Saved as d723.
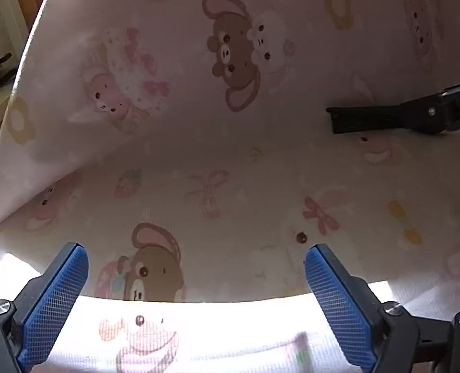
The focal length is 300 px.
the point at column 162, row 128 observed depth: 22.8cm
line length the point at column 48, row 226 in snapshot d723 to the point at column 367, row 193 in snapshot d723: 22.8cm
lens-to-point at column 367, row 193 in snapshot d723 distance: 18.1cm
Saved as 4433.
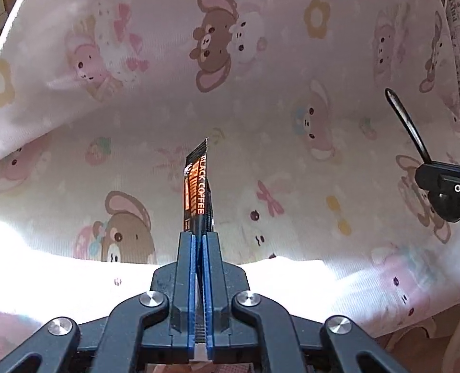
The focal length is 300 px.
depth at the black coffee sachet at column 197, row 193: 14.1cm
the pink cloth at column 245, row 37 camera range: 21.8cm
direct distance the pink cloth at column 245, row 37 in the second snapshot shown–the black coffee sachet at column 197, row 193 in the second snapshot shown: 14.9cm
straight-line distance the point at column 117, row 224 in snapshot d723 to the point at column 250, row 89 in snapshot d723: 14.3cm
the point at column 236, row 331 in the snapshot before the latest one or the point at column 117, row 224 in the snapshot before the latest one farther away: the point at column 117, row 224 in the snapshot before the latest one
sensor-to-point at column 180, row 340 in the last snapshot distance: 7.1cm
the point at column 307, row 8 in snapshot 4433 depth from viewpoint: 20.5cm
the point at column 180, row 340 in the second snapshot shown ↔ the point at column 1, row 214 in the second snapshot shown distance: 18.1cm
